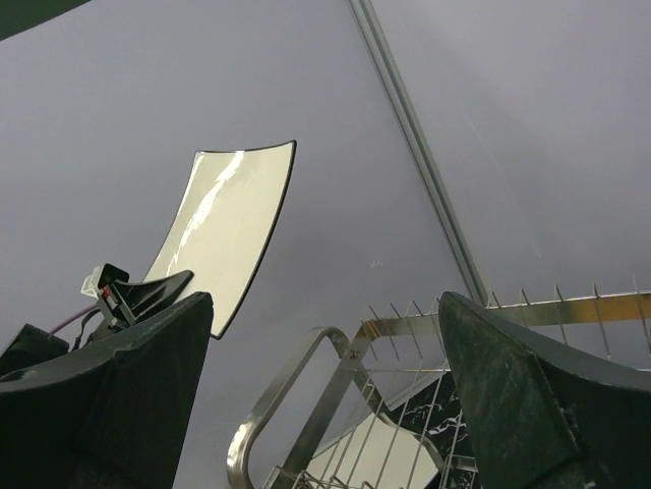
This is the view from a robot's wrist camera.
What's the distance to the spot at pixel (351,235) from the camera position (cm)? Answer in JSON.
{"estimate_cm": 83.9}
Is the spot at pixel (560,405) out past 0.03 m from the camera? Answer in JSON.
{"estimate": true}
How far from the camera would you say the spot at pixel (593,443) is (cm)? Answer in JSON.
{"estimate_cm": 6.3}
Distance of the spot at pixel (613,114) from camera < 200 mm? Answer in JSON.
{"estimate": false}
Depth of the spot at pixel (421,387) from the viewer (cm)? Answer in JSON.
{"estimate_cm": 87.6}
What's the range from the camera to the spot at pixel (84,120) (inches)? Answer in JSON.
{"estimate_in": 26.4}
